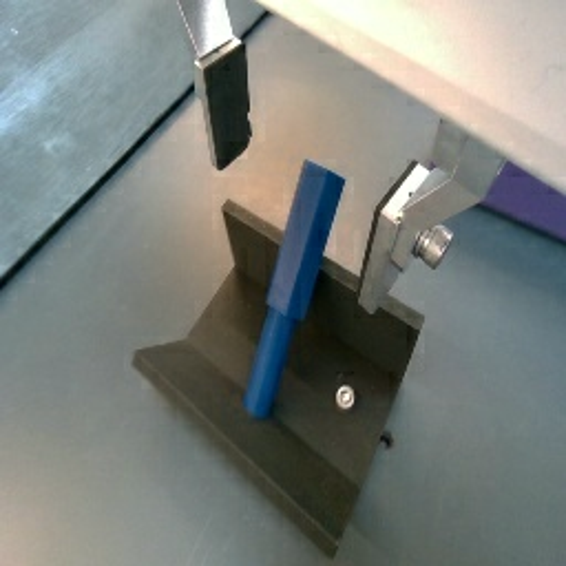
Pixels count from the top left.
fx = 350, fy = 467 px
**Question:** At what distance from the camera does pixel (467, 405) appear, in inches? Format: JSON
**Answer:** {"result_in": 7.4}

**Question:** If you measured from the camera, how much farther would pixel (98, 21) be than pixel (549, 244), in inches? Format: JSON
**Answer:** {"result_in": 2.9}

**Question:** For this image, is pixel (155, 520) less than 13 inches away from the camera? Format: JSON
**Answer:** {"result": true}

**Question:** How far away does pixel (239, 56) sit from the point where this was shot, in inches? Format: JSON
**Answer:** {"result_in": 6.1}

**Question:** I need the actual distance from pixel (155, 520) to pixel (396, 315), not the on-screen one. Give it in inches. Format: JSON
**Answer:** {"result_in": 5.7}

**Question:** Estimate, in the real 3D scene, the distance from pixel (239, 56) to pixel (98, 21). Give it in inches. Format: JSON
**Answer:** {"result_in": 8.9}

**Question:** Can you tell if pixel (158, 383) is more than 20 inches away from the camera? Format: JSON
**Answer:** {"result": false}

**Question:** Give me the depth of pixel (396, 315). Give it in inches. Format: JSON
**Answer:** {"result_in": 6.3}

